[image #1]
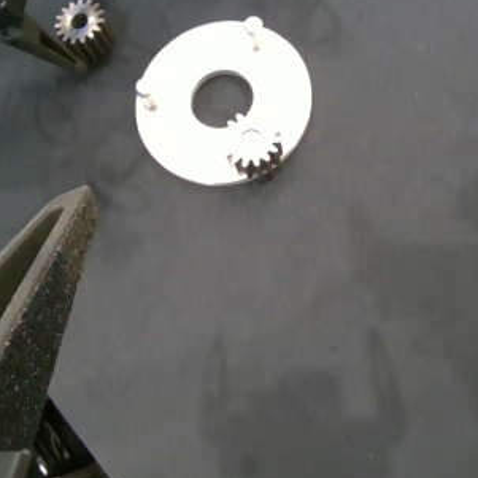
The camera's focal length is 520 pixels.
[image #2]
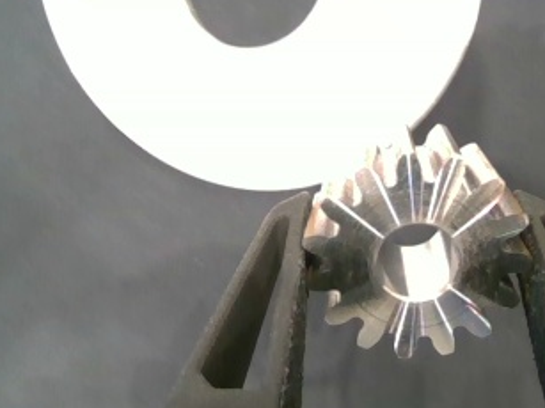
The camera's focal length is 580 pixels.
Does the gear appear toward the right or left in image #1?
left
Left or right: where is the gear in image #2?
right
